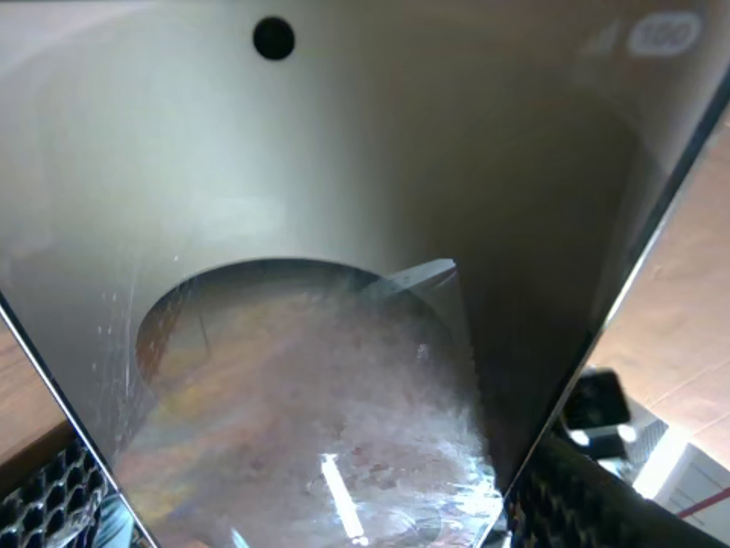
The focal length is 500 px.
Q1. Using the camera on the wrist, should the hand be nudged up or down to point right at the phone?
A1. Up.

